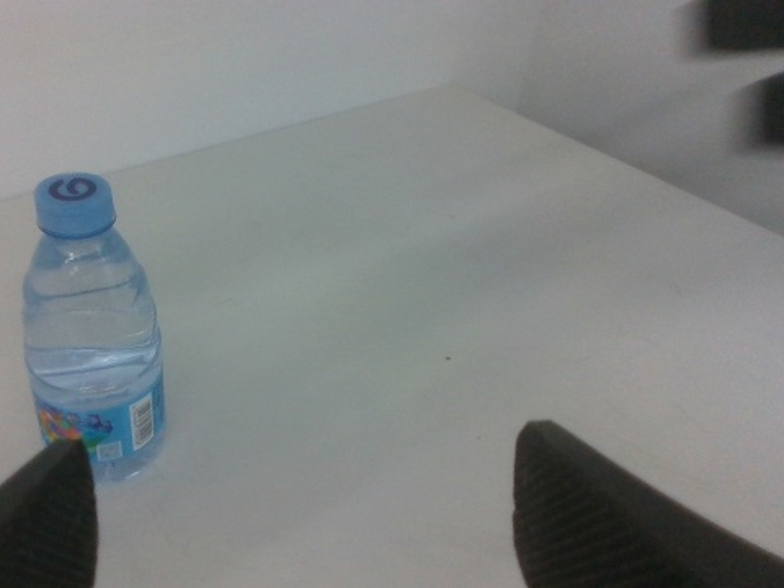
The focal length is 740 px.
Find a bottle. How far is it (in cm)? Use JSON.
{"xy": [93, 327], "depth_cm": 32.9}
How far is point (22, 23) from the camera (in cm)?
54.5
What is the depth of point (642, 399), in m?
0.465
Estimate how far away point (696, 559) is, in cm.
7.5
